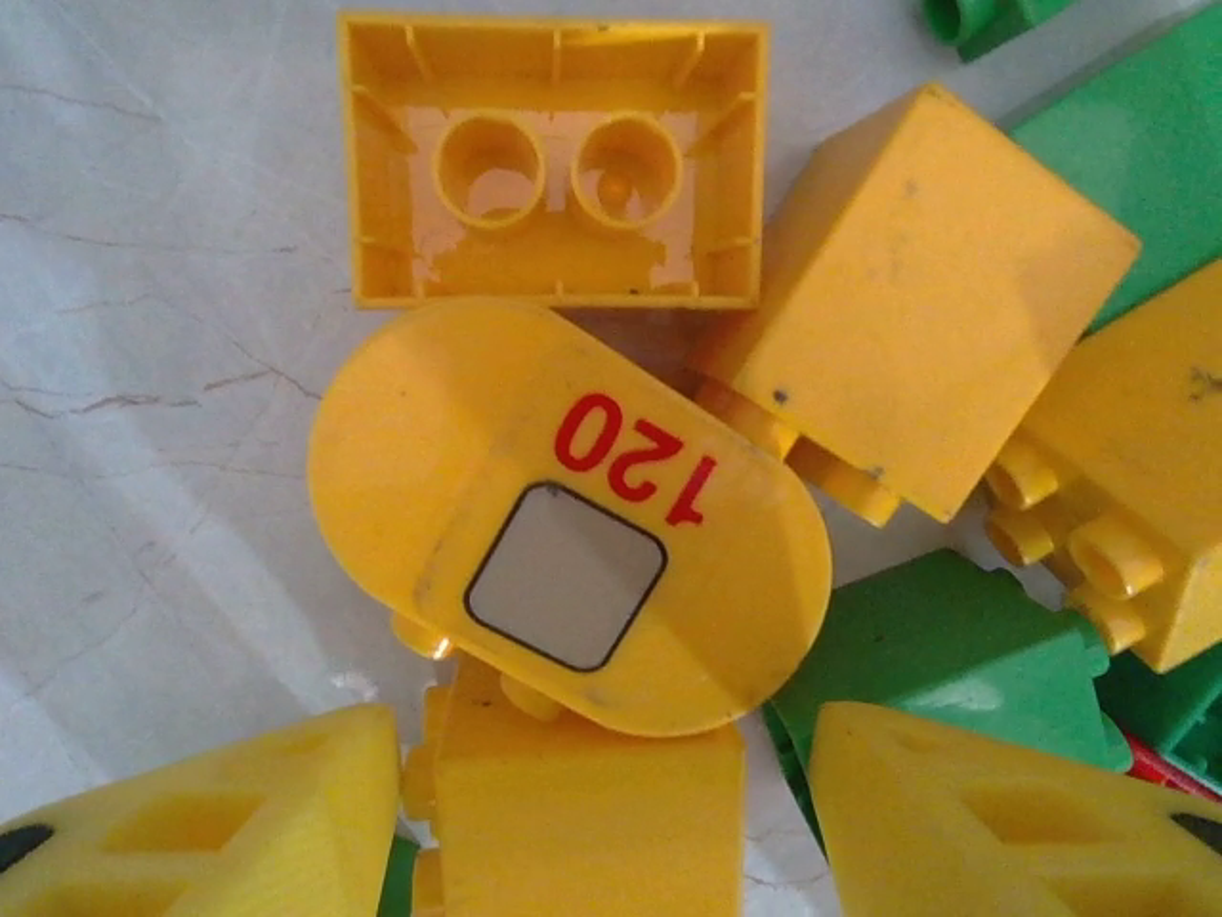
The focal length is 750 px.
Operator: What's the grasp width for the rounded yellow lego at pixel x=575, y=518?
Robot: About 3.7 cm
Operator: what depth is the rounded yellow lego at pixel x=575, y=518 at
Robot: About 8.4 cm
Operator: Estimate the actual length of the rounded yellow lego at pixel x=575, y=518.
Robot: About 6.2 cm
